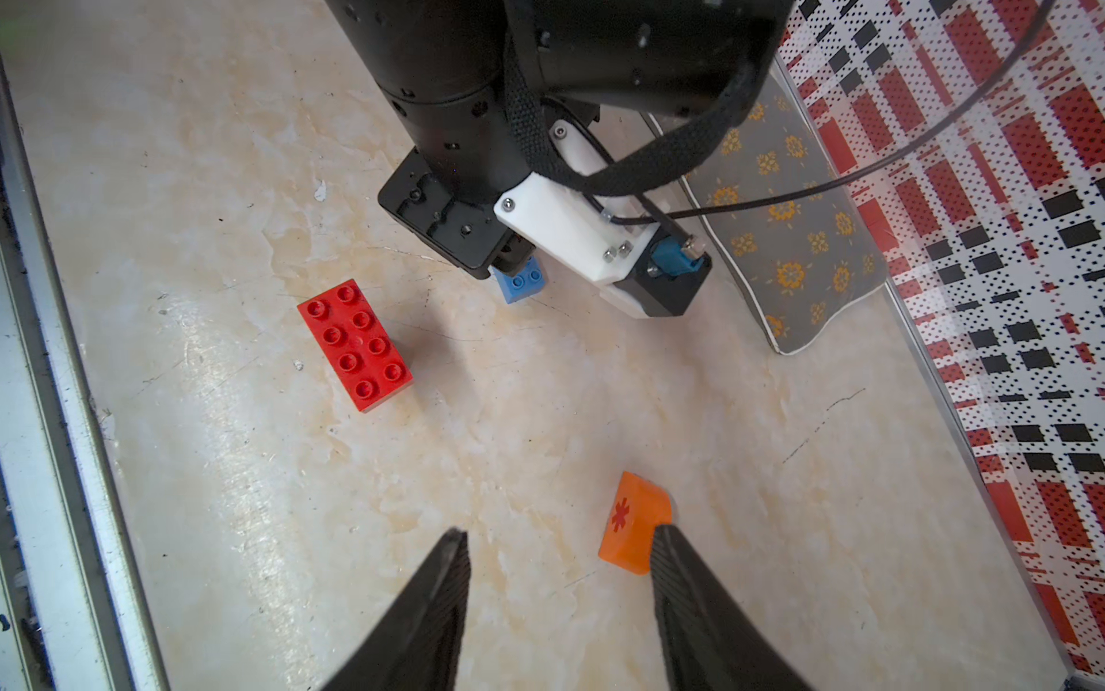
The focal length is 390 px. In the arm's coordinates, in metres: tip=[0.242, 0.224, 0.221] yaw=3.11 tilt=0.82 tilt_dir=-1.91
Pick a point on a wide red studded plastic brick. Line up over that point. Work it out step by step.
Wide red studded plastic brick: at (339, 318)
Where the gripper would land: (469, 499)
Gap right in the picture ≈ -0.086 m
Gap up in the picture ≈ 0.094 m
Picture right, in the arm's axes = (cos(yaw), sin(yaw)) = (cos(3.11), sin(3.11)) = (-1.000, 0.032)
Picture up, in the arm's axes = (-sin(yaw), cos(yaw)) = (-0.032, -1.000)
Move = gap right × picture right + gap up × picture up = -0.086 × (-1.000, 0.032) + 0.094 × (-0.032, -1.000) = (0.083, -0.097) m
New position = tip + move = (0.242, 0.224) + (0.083, -0.097) = (0.325, 0.127) m
Distance to move = √(0.083² + (-0.097)²) = 0.128 m
Lined up before moving (within 0.02 m)? 0.128 ≥ 0.02, so no
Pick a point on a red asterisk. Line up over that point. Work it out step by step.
Red asterisk: at (623, 505)
Where the gripper would land: (469, 499)
Gap right in the picture ≈ 0.118 m
Gap up in the picture ≈ -0.003 m
Picture right, in the arm's axes = (cos(yaw), sin(yaw)) = (cos(3.11), sin(3.11)) = (-1.000, 0.032)
Picture up, in the arm's axes = (-sin(yaw), cos(yaw)) = (-0.032, -1.000)
Move = gap right × picture right + gap up × picture up = 0.118 × (-1.000, 0.032) + (-0.003) × (-0.032, -1.000) = (-0.118, 0.007) m
New position = tip + move = (0.242, 0.224) + (-0.118, 0.007) = (0.124, 0.231) m
Distance to move = √((-0.118)² + 0.007²) = 0.118 m
Lined up before moving (within 0.02 m)? 0.118 ≥ 0.02, so no
